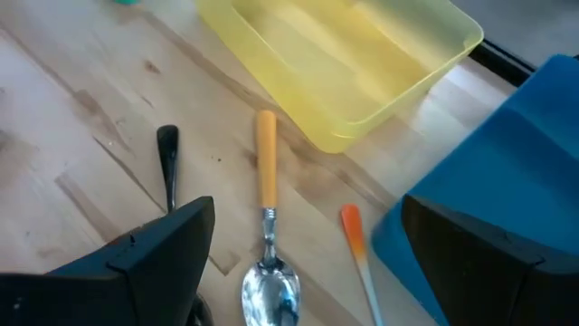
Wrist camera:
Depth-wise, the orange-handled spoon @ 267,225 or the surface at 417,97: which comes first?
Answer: The orange-handled spoon @ 267,225
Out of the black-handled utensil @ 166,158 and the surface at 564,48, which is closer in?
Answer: The black-handled utensil @ 166,158
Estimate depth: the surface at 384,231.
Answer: ~23.8 centimetres
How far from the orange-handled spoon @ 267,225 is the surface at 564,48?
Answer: ~240.1 centimetres
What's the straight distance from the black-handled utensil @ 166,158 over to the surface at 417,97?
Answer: ~25.7 centimetres
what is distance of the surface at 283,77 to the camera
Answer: ~25.1 centimetres
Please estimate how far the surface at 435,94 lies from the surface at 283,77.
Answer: ~17.8 centimetres
